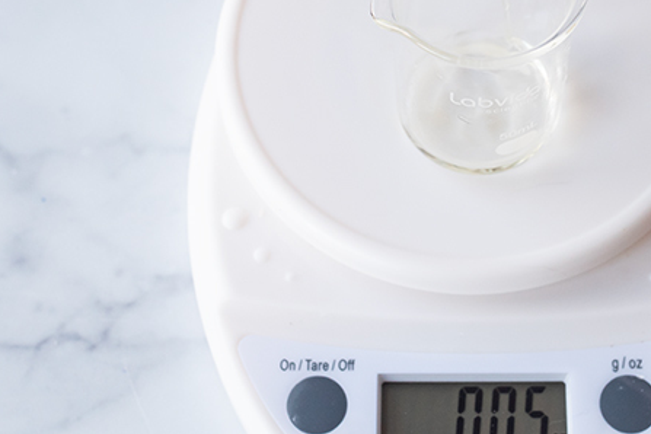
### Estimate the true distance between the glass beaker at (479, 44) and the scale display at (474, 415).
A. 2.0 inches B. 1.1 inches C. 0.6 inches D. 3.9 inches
D

